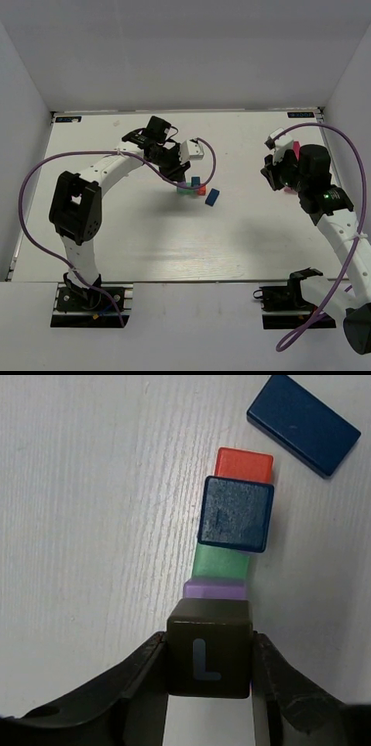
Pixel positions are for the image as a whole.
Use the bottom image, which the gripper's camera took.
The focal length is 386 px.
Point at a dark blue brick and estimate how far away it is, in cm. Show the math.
Position in the image: (303, 421)
Opposite edges: (259, 392), (345, 457)
Apparent span = √((345 − 259)² + (457 − 392)²) = 108 px
Actual span ≈ 6.0 cm
Distance from the camera = focal length × actual span ÷ apparent span = 386 × 6.0 ÷ 108 = 21.4 cm
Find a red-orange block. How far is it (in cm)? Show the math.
Position in the image: (244, 461)
Opposite edges: (217, 461), (272, 469)
Apparent span = √((272 − 217)² + (469 − 461)²) = 56 px
Actual span ≈ 3.0 cm
Distance from the camera = focal length × actual span ÷ apparent span = 386 × 3.0 ÷ 56 = 20.7 cm
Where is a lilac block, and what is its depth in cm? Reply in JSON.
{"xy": [215, 589], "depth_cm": 17.9}
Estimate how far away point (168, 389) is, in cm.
22.8
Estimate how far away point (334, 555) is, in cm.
23.8
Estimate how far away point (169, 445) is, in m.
0.233
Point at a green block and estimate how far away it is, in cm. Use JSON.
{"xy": [223, 565], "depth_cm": 21.2}
